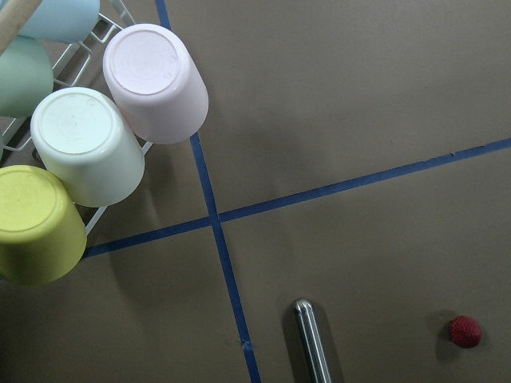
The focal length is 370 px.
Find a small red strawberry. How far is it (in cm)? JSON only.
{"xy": [465, 333], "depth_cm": 36.4}
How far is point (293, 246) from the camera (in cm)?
39.1
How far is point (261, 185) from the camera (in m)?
0.394
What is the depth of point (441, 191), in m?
0.396
